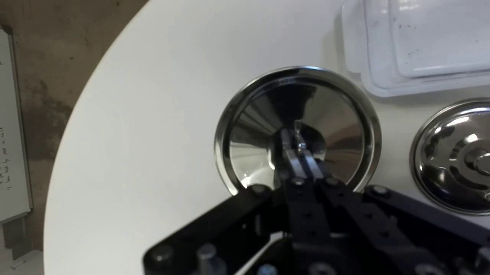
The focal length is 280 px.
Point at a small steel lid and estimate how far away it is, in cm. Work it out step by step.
Position in the image: (303, 96)
Edge pixels: (216, 132), (379, 126)
Apparent size = sqrt((379 - 216)**2 + (132 - 126)**2) = 163 px
True size ~ 10.2 cm
Distance = focal length * true size / apparent size = 280 * 10.2 / 163 = 17.5 cm
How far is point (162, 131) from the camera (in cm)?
30.5
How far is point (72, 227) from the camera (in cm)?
36.4
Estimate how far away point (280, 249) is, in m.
0.091
